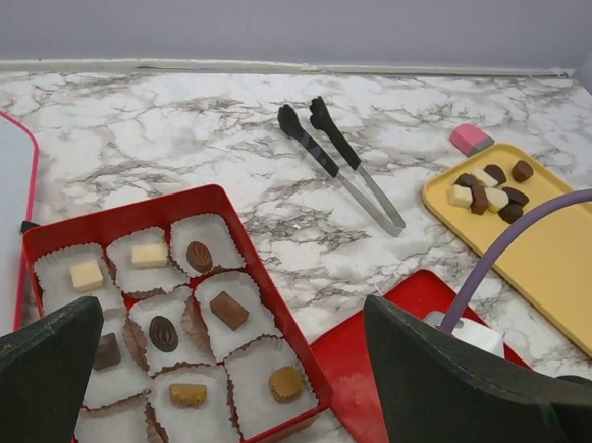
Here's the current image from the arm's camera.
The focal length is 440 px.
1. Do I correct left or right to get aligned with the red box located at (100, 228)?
For the red box located at (100, 228), it's left.
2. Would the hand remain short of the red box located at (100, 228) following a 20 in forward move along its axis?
Nope.
